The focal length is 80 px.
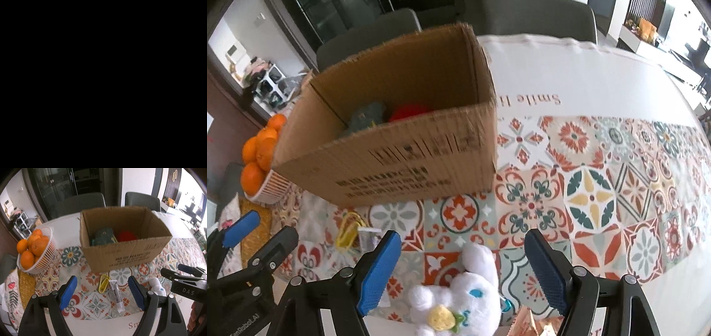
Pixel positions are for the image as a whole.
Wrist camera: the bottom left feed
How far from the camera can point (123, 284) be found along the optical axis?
0.799 ft

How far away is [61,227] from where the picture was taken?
0.409 metres

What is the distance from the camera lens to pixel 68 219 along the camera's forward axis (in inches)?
17.35

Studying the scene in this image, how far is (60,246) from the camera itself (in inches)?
13.25

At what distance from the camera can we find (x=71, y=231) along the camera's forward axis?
1.241ft

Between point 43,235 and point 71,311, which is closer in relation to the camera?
point 71,311

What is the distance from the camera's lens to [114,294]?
0.211 meters

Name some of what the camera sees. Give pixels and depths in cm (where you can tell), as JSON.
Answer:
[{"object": "yellow clip", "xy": [103, 283], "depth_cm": 23.3}, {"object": "small tube packet", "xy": [116, 296], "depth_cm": 20.9}, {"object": "open cardboard box", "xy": [120, 257], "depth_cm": 18.3}, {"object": "woven mat", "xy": [25, 288]}]

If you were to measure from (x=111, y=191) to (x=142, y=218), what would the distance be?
4.438ft

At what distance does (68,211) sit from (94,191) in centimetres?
119.8

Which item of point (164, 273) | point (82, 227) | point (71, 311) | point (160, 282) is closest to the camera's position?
point (164, 273)

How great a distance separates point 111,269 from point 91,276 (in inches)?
2.80

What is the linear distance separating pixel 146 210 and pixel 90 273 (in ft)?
0.990

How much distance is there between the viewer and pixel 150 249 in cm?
17.4

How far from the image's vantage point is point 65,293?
76 mm

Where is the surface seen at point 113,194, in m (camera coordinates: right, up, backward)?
(0.199, 1.160, -1.167)

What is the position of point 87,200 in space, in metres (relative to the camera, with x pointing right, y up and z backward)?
(-0.103, 0.370, -0.426)

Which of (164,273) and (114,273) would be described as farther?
(114,273)
